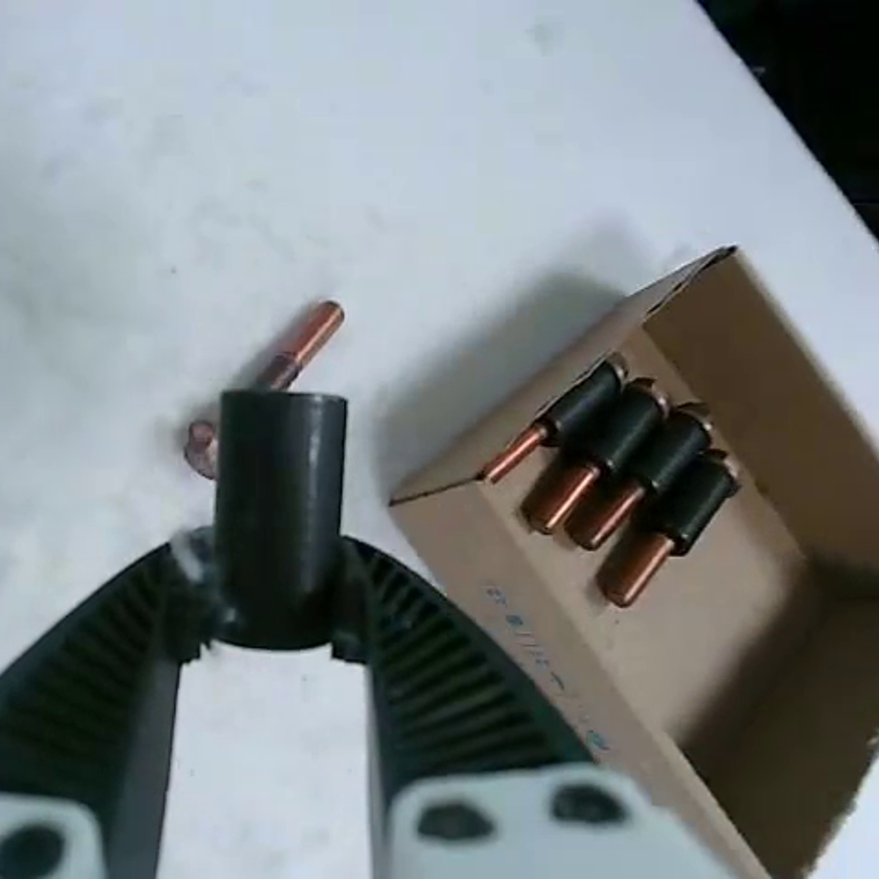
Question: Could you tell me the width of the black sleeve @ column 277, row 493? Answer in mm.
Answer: ~19 millimeters.

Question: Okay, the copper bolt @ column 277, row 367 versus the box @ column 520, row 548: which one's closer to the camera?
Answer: The box.

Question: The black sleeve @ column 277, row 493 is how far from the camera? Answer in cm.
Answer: ~12.1 centimeters.

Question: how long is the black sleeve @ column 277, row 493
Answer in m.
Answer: ~0.038 meters.

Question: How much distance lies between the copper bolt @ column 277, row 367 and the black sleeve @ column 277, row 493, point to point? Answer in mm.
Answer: ~136 millimeters.

